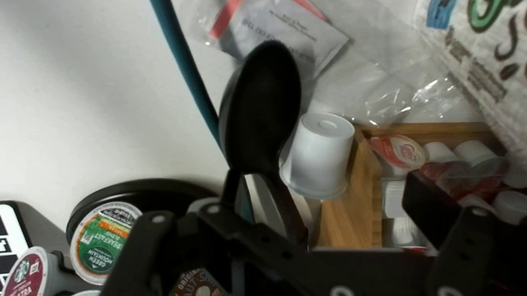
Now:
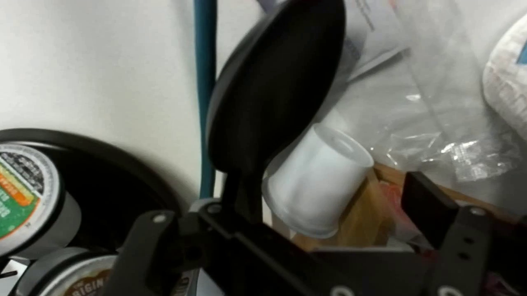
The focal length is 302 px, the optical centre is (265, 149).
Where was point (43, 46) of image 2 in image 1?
[97, 131]
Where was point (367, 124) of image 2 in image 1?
[343, 100]
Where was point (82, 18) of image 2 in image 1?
[116, 105]
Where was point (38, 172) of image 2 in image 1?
[130, 216]
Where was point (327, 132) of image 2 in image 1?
[313, 119]
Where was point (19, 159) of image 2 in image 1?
[115, 211]
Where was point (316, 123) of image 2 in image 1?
[303, 114]
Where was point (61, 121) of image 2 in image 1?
[125, 175]
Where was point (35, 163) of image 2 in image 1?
[125, 210]
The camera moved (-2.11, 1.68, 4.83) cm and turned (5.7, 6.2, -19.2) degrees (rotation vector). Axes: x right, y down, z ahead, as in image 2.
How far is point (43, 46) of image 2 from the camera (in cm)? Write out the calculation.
Same point in image 1: (97, 131)
Lens distortion: small
Without the rotation = (97, 131) rotated by (-5.7, -6.2, 19.2) degrees = (65, 97)
Disparity in y = 97 - 46 = 51 px
Pixels from centre = 97 - 149 = -52 px
Depth = (focal length * move down - pixels from centre * move ahead) / disparity = (302 * 1.68 - (-52) * 4.83) / 51 = (507.36 - (-251.16)) / 51 = 758.52 / 51 = 14.9 cm
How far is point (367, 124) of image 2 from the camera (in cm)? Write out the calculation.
Same point in image 1: (343, 100)
Lens distortion: small
Without the rotation = (343, 100) rotated by (-5.7, -6.2, 19.2) degrees = (316, 153)
Disparity in x = 316 - 367 = -51 px
Pixels from centre = 316 - 265 = 51 px
Depth = (focal length * move right - pixels from centre * move ahead) / disparity = (302 * (-2.11) - 51 * 4.83) / (-51) = (-637.22 - 246.33) / (-51) = -883.55 / (-51) = 17.3 cm
